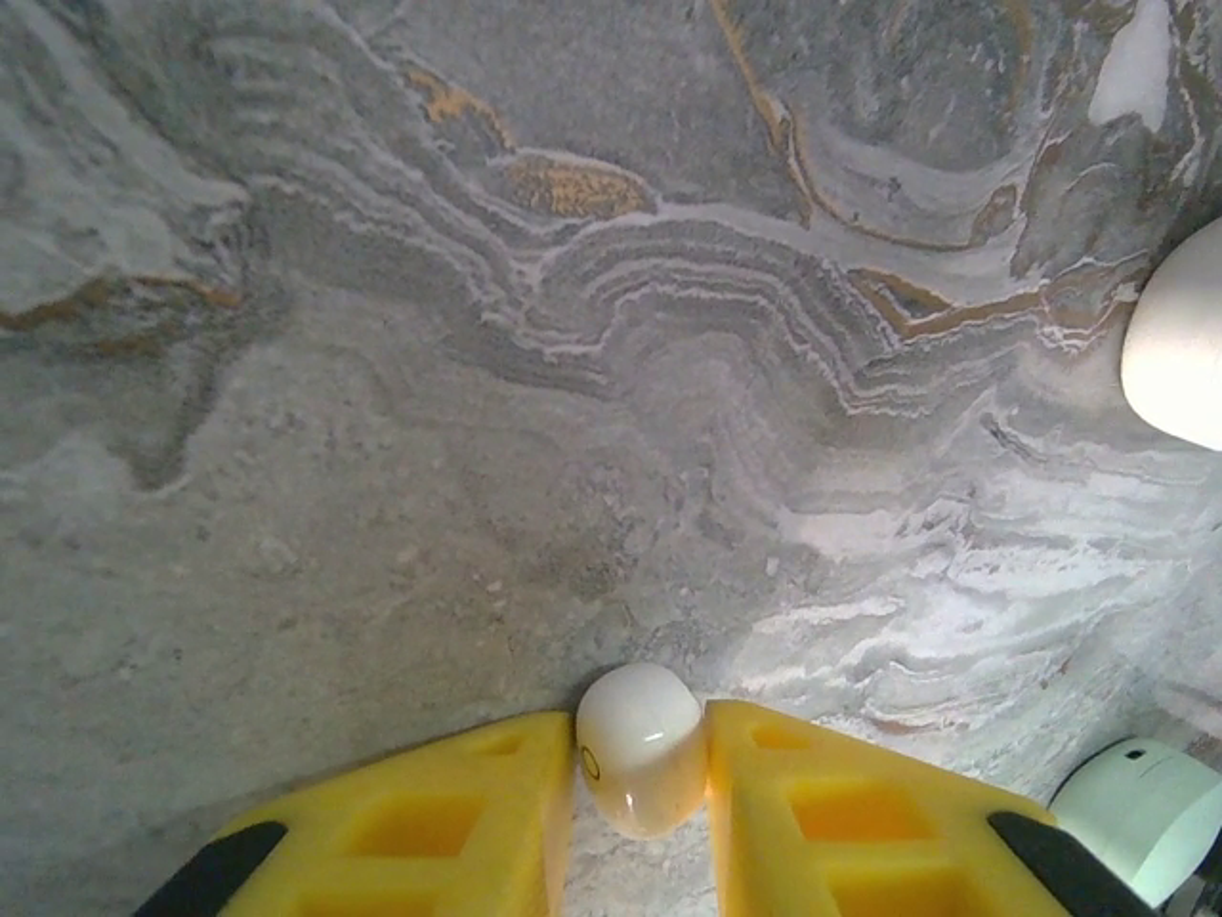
Does the white pod at (642, 749) fit in 3 cm of space side to side? Return a boolean.
true
How far away from the viewer does the white pod at (642, 749) sit in centimeters?
8.1
Actual length of the white pod at (642, 749), please. Answer in centimeters.
1.9
